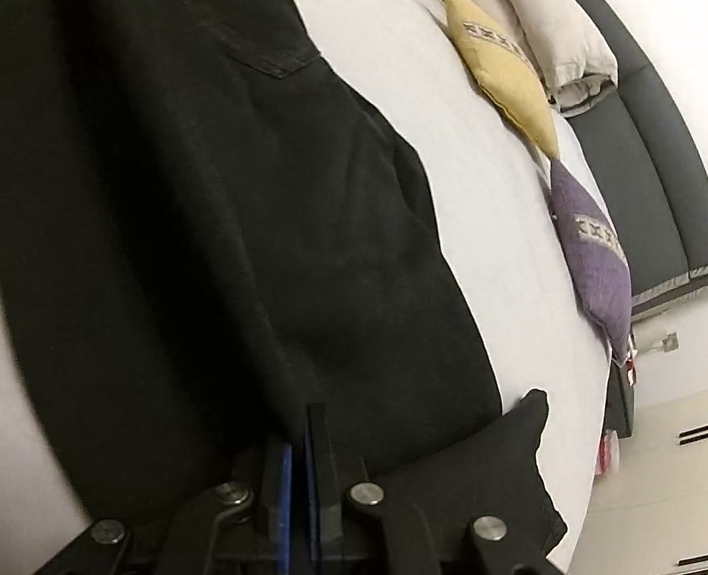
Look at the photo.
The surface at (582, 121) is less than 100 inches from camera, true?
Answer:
yes
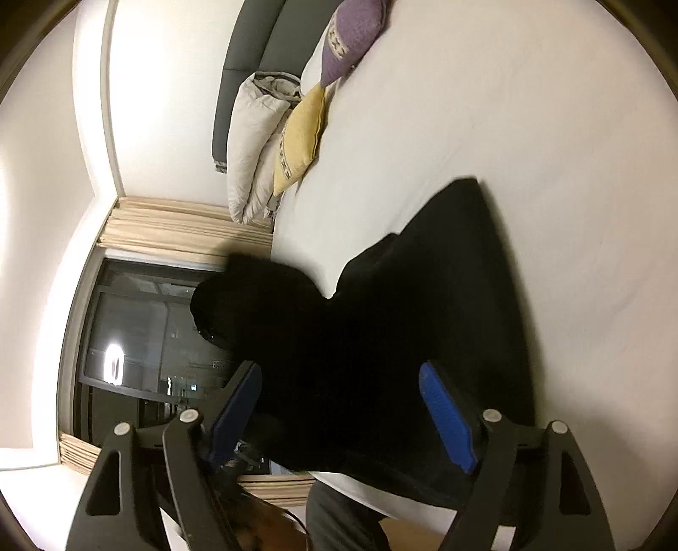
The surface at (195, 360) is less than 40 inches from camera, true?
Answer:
no
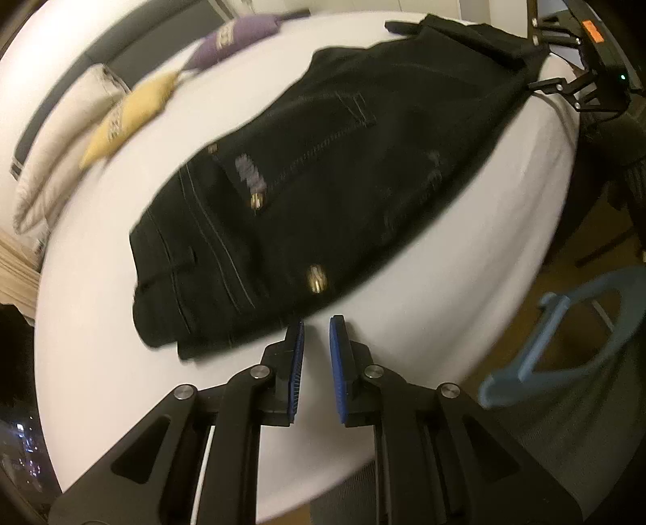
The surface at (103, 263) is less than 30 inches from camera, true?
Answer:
yes
